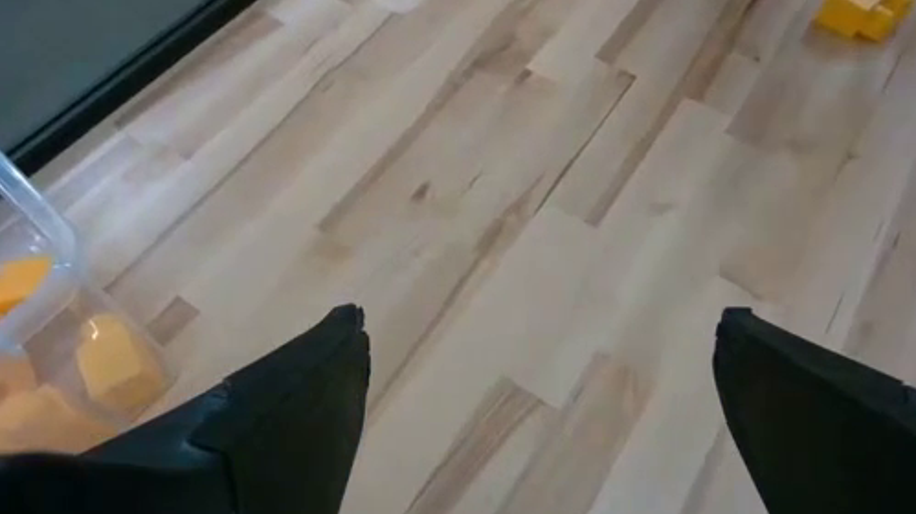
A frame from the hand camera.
I'd like the distance from the camera to the yellow plastic block at (120,364). (in millimeters)
357 mm.
How big is the yellow plastic block at (120,364) along its longest side? (in millimeters)
57 mm.
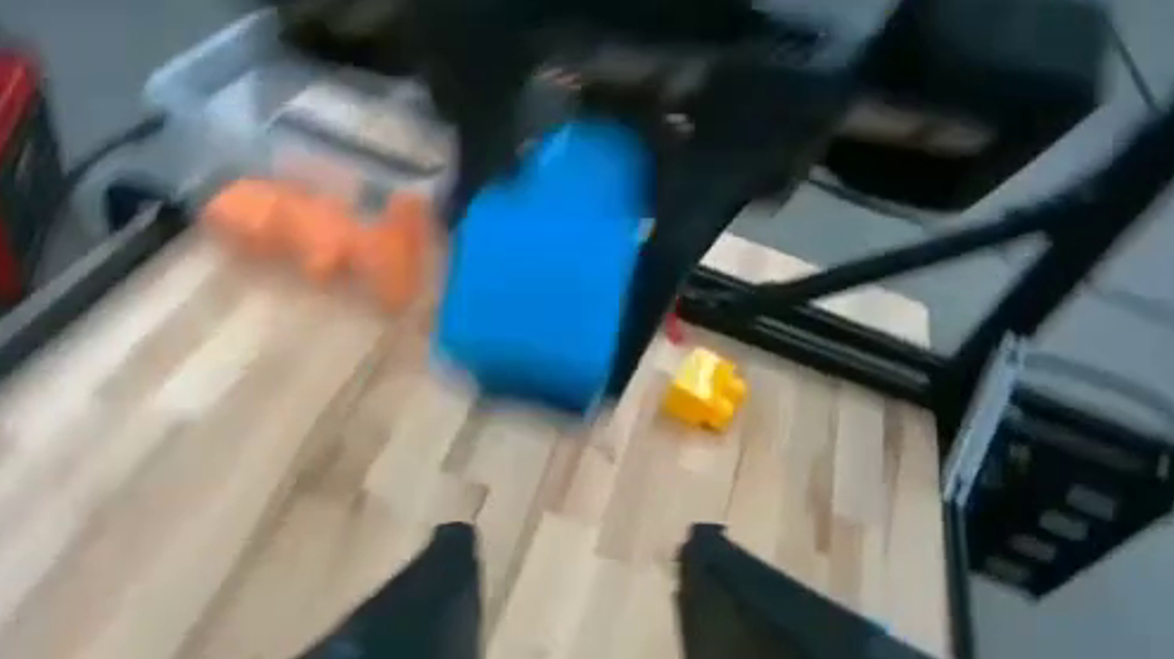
I'd like the distance from the camera to the yellow plastic block at (707,392). (in millimeters)
654 mm.
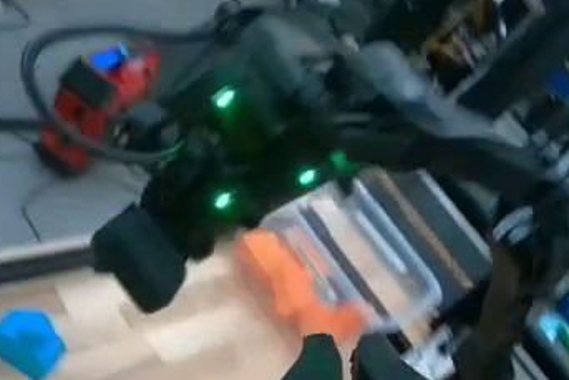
I'd like the distance from the camera to the small blue block at (22,341). (in millimeters)
471 mm.
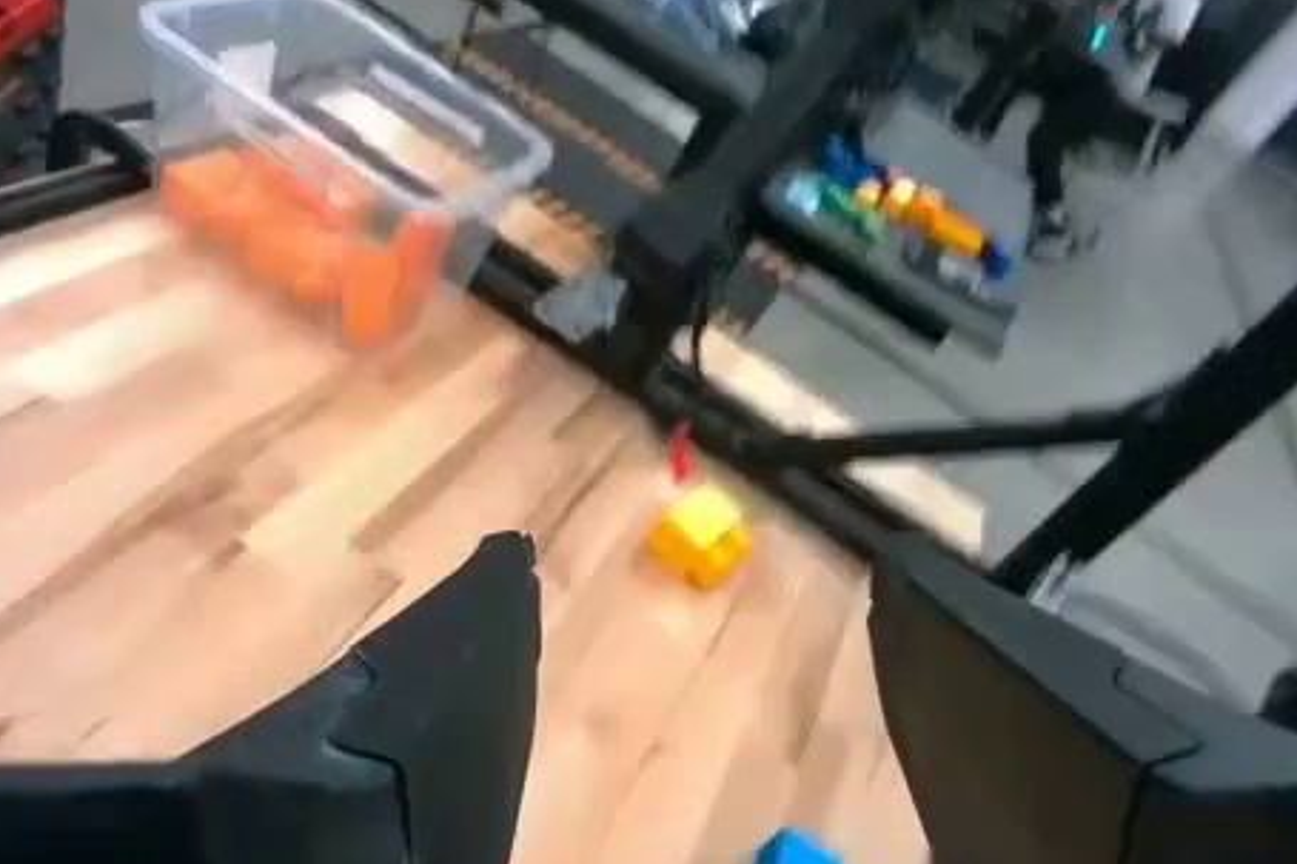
I'd like the distance from the camera to the yellow plastic block at (702,531). (in millimeters)
648 mm.
